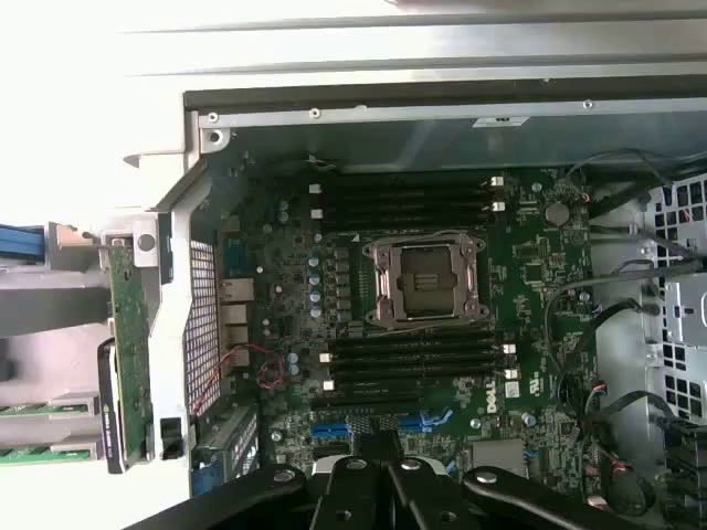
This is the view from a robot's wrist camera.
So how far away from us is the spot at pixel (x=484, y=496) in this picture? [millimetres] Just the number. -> 94
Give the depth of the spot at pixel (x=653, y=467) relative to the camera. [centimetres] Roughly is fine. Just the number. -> 37
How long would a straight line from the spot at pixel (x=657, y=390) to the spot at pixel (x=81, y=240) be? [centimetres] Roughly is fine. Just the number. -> 46
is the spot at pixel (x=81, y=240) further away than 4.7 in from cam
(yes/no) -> Yes.
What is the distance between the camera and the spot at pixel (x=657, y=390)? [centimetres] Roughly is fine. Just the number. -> 37
